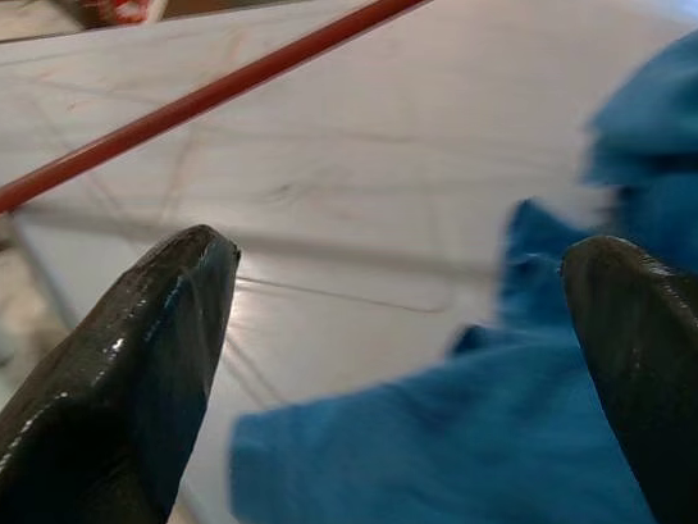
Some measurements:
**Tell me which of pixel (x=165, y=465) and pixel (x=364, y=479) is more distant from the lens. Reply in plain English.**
Pixel (x=364, y=479) is more distant.

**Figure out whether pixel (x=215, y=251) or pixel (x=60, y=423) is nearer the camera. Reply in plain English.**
It's pixel (x=60, y=423).

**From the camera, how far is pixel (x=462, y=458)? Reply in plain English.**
It's roughly 0.118 m from the lens.

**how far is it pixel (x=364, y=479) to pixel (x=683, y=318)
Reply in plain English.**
About 0.076 m.

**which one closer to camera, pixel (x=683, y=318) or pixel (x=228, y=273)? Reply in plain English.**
pixel (x=683, y=318)

